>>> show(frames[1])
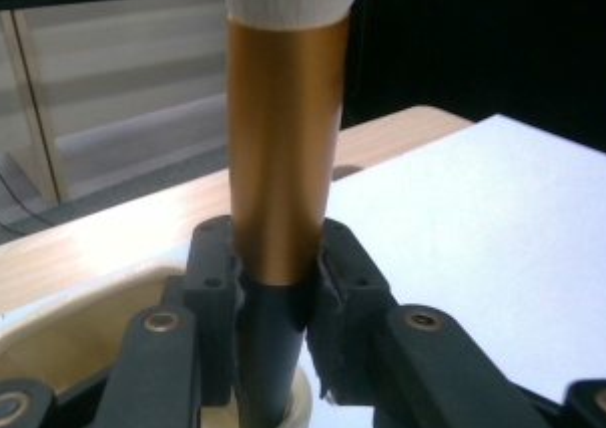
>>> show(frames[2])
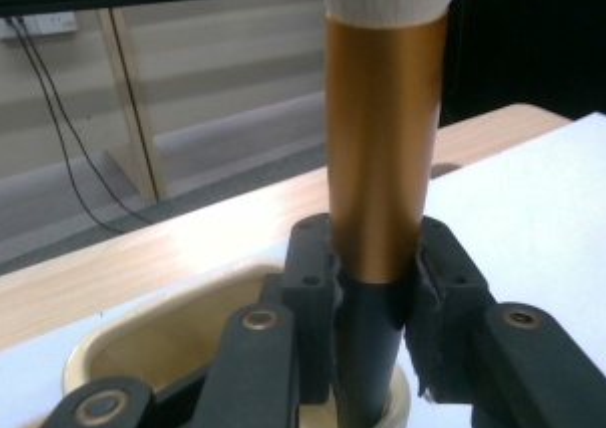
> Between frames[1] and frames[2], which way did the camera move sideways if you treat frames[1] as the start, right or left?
Left
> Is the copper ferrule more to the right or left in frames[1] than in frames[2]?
Left
